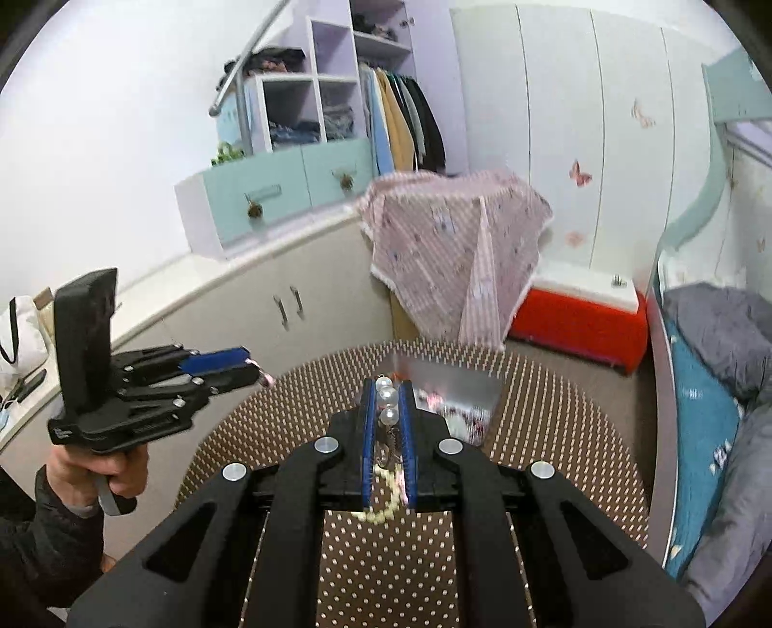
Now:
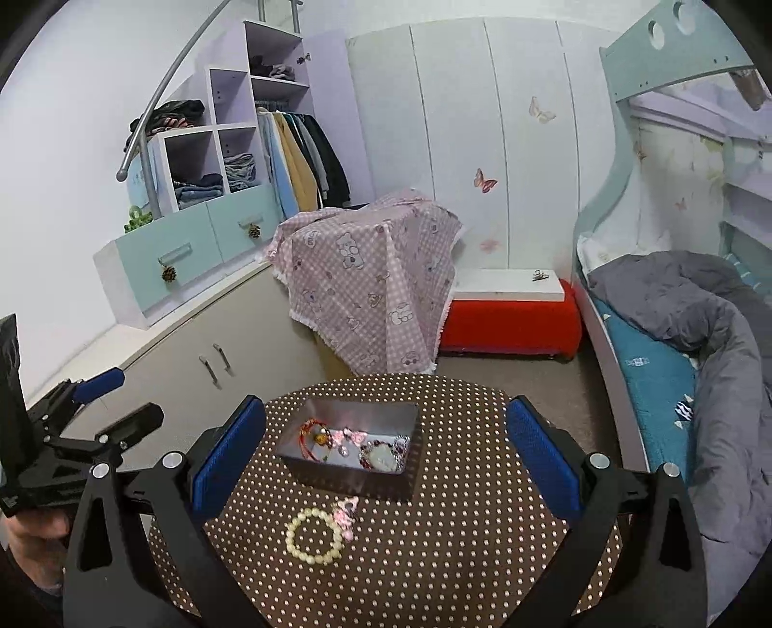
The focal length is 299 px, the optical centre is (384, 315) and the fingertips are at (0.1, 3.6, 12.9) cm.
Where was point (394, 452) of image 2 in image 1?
[468, 423]
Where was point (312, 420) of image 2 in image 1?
[393, 374]
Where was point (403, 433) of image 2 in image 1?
[482, 406]
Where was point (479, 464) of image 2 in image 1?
[544, 452]
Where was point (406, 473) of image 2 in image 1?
[482, 446]
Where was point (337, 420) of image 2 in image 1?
[414, 380]
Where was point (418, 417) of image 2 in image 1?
[501, 394]
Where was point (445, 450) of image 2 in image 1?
[516, 431]
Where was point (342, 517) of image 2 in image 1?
[403, 478]
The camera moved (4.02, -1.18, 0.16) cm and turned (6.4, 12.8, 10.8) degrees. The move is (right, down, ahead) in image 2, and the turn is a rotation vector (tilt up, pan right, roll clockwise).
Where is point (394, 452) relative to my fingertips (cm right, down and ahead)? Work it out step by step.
Match in image 1: (468, 423)
Lens distortion: too large to triangulate
Depth ≈ 33.2 cm
Right of the camera ≈ 1.2 cm
Down from the camera ≈ 16.4 cm
Offset = (right, down, depth) − fingertips = (1.2, 16.4, 33.2) − (0.1, 3.6, 12.9) = (1.1, 12.8, 20.3) cm
Between the fingers? no
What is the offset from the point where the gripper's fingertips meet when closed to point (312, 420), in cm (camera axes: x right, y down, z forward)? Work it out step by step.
Match in image 1: (393, 374)
Lens distortion: too large to triangulate
Depth ≈ 36.0 cm
Right of the camera ≈ -9.3 cm
Down from the camera ≈ 13.5 cm
Offset = (right, down, depth) − fingertips = (-9.3, 13.5, 36.0) − (0.1, 3.6, 12.9) = (-9.4, 9.9, 23.1) cm
Between the fingers? no
